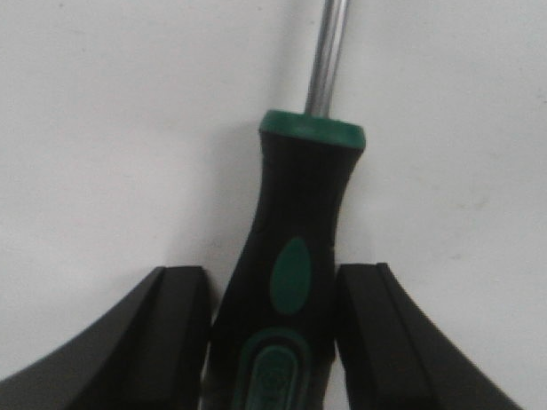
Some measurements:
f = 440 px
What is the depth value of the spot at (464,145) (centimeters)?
approx. 11.5 centimeters

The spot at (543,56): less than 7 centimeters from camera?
no

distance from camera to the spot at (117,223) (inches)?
approx. 4.5 inches

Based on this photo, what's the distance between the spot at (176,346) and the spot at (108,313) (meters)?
approx. 0.015 meters

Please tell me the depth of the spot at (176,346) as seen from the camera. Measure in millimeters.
approx. 84 millimeters

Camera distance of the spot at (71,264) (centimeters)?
approx. 11.7 centimeters

